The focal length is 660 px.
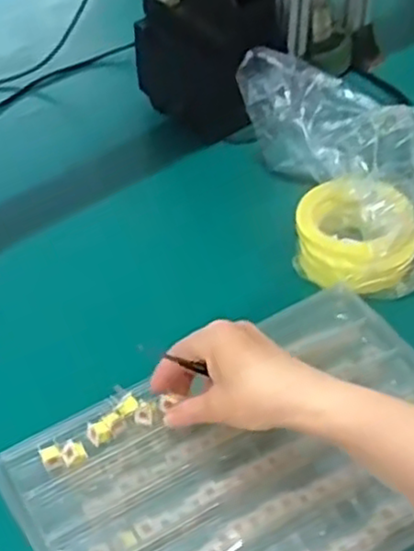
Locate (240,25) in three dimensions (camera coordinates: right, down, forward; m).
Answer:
(0.030, -0.234, 0.731)

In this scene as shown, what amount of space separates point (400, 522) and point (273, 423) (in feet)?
0.412

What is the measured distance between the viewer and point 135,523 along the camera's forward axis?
443mm

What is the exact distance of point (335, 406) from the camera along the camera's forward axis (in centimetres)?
38.1

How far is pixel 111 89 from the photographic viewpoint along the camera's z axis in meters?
0.880

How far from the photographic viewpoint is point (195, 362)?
17.41 inches

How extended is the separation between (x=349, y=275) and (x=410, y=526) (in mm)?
241

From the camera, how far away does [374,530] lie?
434 mm

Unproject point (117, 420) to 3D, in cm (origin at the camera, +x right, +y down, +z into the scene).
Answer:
(-6.7, 11.0, 47.7)

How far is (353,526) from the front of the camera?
1.424 ft

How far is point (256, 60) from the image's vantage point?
0.712m

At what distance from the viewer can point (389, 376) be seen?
1.711 ft

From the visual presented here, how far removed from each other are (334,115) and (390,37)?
0.482 metres

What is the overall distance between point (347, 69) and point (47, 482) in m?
0.632

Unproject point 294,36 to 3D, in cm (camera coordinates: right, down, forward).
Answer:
(9.4, -25.1, 82.2)

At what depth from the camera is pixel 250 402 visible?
0.410 m
